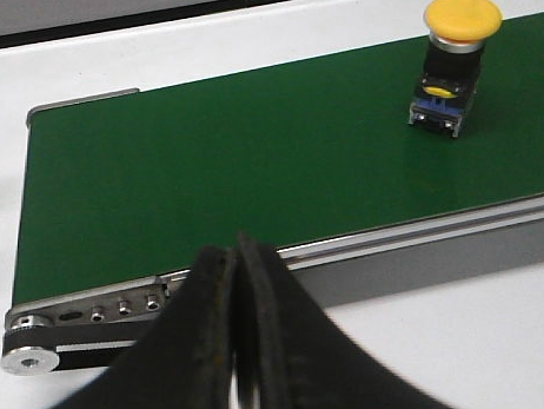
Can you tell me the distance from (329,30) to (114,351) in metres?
0.36

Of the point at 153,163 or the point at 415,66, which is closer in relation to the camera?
the point at 153,163

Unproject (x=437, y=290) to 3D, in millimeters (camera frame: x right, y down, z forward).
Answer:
(100, 51, 366)

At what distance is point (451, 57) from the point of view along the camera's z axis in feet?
1.00

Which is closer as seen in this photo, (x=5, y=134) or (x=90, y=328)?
(x=90, y=328)

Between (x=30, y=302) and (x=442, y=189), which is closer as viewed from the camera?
(x=30, y=302)

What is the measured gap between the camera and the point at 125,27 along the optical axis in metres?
0.56

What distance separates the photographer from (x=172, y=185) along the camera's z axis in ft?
1.11

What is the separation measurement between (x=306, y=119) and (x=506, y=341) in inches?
6.71

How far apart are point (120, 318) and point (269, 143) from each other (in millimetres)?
134

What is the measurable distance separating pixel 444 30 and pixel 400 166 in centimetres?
8.1

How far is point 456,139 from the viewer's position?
1.144ft

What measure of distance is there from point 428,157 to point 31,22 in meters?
0.41

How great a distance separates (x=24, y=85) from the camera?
19.98 inches

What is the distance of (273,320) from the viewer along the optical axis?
88 mm

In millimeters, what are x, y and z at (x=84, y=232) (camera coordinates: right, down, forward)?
(-105, 16, 321)

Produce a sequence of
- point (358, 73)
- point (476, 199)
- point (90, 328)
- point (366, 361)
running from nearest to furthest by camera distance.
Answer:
point (366, 361)
point (90, 328)
point (476, 199)
point (358, 73)

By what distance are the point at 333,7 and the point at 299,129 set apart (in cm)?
24.5

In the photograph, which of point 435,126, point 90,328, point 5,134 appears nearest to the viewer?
point 90,328

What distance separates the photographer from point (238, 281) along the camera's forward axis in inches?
4.57

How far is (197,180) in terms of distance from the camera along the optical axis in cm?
34.1

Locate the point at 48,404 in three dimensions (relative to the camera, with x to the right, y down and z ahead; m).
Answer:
(-0.126, 0.113, 0.333)

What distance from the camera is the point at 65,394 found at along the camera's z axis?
33.7 centimetres
